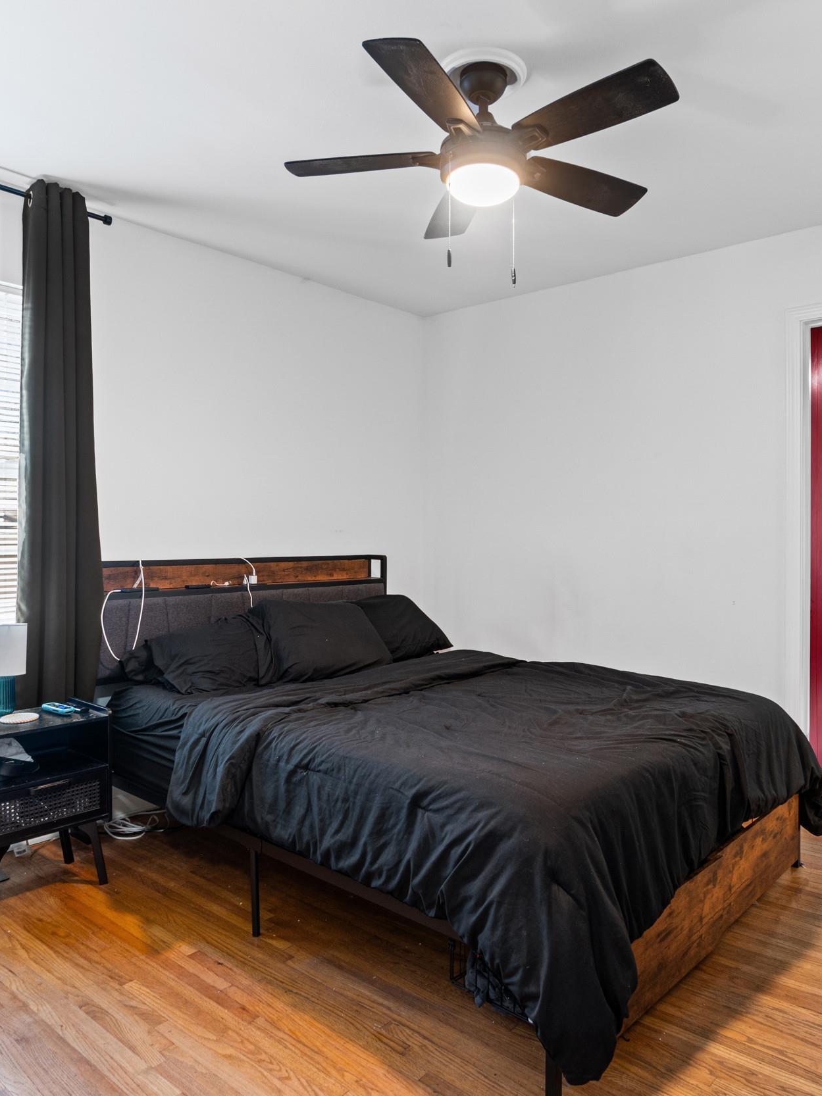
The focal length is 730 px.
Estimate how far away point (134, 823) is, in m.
2.875
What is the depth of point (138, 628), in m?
2.733
